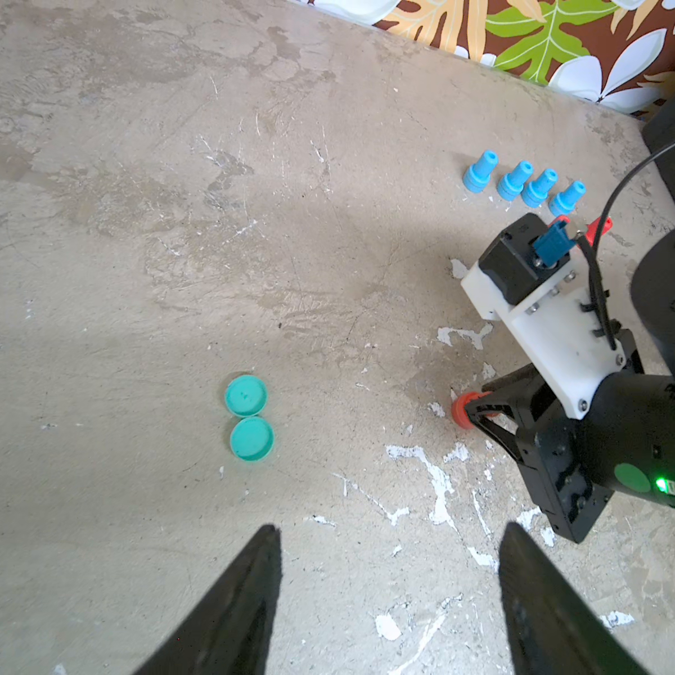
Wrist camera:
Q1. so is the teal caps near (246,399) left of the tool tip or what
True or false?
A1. true

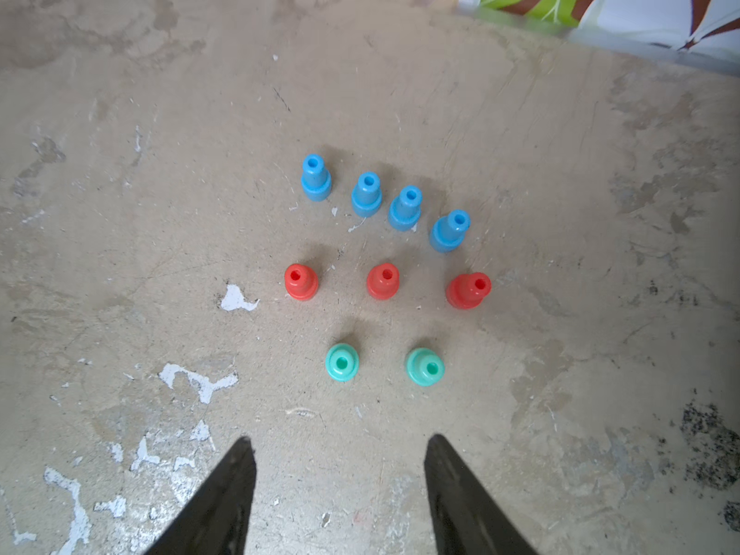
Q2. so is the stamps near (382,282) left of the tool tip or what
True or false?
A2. false

